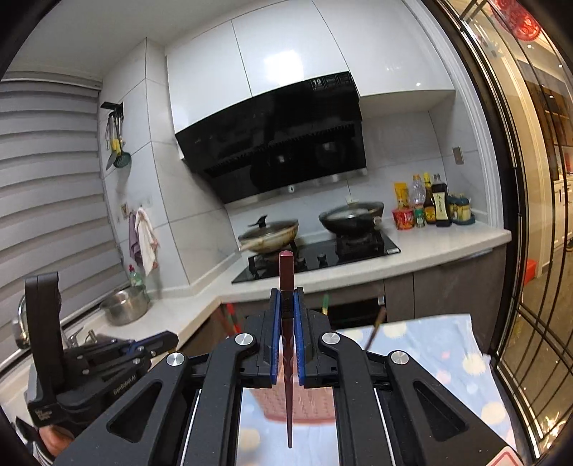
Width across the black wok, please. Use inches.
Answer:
5.9 inches
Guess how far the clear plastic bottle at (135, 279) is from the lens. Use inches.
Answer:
37.7 inches
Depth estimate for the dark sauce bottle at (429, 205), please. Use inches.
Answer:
39.2 inches
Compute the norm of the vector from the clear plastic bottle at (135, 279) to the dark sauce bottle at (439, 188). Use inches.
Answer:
63.4 inches
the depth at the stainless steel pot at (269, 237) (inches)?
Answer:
40.0 inches
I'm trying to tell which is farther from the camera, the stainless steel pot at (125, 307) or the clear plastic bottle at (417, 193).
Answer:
the clear plastic bottle
